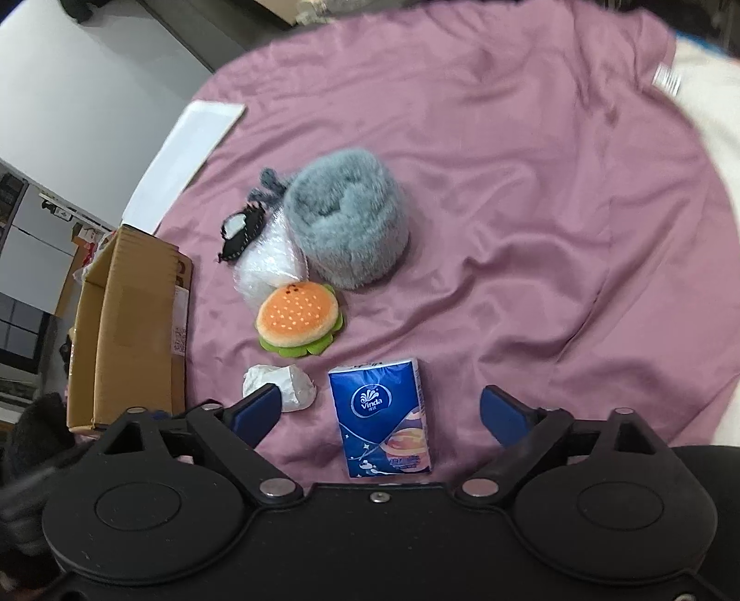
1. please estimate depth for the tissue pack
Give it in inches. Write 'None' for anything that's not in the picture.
The depth is 7.3 in.
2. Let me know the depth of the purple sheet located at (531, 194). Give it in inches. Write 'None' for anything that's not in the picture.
Around 8.1 in.
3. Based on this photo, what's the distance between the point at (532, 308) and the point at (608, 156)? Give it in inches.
Roughly 5.1 in.
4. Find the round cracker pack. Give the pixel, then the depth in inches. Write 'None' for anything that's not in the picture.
None
